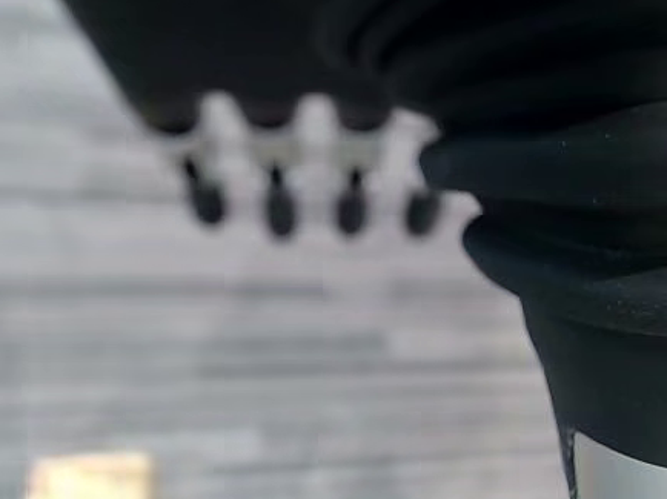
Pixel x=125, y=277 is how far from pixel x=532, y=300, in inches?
22 inches
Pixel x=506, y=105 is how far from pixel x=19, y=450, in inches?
23 inches
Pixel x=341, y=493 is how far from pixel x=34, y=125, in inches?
23 inches
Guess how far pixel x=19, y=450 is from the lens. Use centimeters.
47 centimeters
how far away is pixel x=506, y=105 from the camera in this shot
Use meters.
0.08 meters
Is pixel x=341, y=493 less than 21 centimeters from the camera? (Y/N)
N
